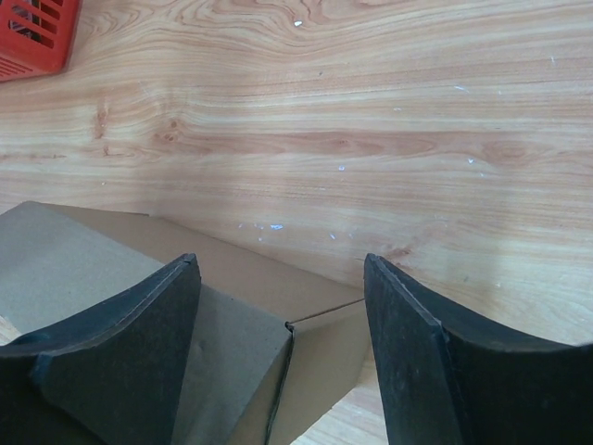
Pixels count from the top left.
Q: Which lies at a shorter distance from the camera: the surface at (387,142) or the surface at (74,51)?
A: surface at (387,142)
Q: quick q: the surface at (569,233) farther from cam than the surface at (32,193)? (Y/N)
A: N
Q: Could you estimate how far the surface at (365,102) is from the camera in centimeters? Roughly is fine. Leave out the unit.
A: 23
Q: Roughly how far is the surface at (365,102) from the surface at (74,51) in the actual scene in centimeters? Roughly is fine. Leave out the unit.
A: 31
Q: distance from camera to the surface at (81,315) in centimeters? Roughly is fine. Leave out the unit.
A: 9
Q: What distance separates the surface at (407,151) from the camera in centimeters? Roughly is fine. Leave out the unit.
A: 22
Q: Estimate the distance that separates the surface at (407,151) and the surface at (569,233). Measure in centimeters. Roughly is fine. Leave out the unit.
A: 8
